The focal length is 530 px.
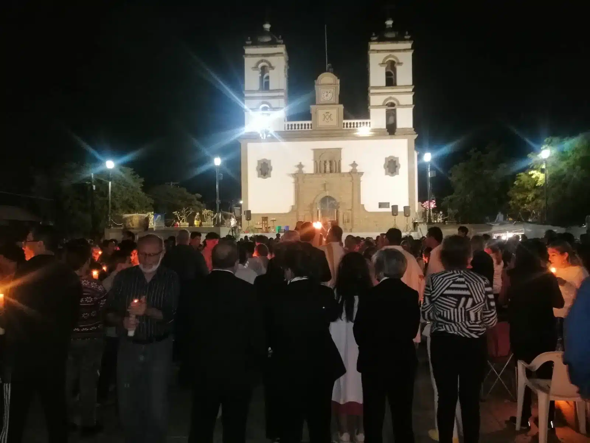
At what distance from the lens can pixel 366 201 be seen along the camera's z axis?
3466 centimetres

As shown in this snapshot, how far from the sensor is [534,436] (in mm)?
5148

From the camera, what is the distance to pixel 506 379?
7172 millimetres

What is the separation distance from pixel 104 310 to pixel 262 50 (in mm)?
33947

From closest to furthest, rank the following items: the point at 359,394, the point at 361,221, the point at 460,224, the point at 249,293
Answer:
the point at 249,293
the point at 359,394
the point at 460,224
the point at 361,221

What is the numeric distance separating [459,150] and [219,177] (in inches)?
916

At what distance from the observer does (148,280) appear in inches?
165

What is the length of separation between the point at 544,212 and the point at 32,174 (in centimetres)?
2990

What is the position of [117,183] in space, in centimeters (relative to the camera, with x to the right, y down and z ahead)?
(-1224, -264, 3656)

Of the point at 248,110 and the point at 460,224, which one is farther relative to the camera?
the point at 248,110

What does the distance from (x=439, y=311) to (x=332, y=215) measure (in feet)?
100

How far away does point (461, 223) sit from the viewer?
3173 cm

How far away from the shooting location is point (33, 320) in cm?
434

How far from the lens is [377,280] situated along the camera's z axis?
14.9ft

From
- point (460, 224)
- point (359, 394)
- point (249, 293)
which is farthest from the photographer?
point (460, 224)

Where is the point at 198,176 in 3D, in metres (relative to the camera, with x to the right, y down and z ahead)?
(-10.64, -4.92, 58.19)

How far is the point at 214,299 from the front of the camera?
3.79 metres

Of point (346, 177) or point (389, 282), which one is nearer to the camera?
point (389, 282)

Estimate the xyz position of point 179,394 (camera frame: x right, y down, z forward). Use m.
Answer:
(-1.44, 2.15, 6.60)

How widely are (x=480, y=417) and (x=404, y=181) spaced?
29.6 meters

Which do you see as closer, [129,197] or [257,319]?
[257,319]

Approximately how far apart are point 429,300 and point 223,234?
26.2 metres

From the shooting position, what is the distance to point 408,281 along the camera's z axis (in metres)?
6.32
